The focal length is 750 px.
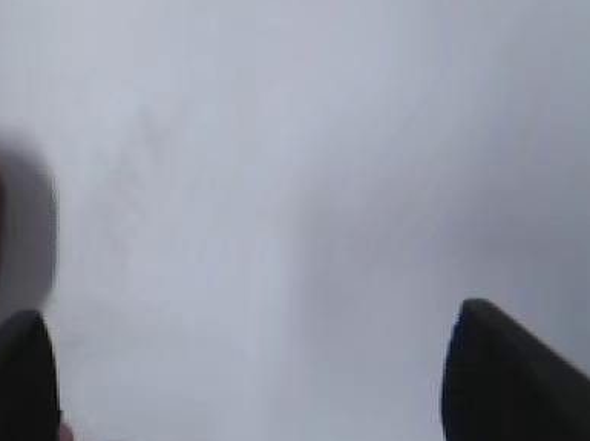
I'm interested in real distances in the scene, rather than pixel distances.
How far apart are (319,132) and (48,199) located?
0.106m

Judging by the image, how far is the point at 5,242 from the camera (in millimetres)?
285

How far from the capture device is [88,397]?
0.974ft

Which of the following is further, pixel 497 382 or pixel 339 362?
pixel 339 362

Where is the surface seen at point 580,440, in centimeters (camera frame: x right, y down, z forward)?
(3.0, 2.3, 8.3)

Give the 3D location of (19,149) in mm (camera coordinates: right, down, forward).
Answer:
(-104, -27, 280)

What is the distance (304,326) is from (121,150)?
0.318 ft

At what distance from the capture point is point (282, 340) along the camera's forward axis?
293 mm

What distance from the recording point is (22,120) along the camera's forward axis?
0.912 ft

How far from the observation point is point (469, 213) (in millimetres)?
284

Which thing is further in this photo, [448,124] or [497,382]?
[448,124]

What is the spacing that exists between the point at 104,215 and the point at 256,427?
10.3 cm

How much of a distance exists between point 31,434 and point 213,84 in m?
0.187

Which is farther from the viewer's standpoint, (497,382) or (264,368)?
(264,368)

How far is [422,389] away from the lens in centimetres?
29.6

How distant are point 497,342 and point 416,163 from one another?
0.591ft

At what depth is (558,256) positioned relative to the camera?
286 millimetres

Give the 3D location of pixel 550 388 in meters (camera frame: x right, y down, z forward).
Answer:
(0.031, 0.020, 0.093)

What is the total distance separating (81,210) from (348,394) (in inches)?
4.94

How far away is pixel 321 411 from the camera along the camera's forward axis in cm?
29.8

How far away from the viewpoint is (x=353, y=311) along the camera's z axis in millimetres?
290
